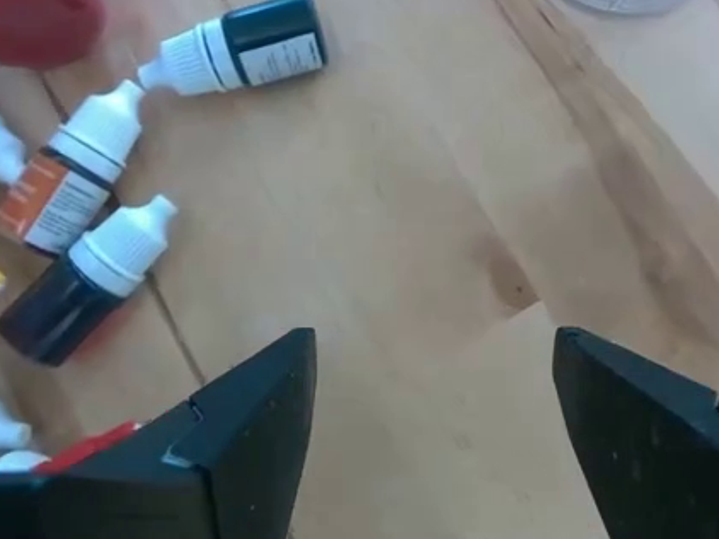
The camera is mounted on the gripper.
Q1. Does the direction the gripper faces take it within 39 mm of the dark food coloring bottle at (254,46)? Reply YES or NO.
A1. NO

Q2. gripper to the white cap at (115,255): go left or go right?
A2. I'm going with left.

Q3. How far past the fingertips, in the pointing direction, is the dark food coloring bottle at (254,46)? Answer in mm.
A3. Around 52 mm to go.

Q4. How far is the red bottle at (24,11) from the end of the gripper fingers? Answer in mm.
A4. I estimate 130 mm.

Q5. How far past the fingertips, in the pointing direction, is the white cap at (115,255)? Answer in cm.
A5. About 3.0 cm.

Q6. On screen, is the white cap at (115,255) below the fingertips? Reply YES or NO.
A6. NO.

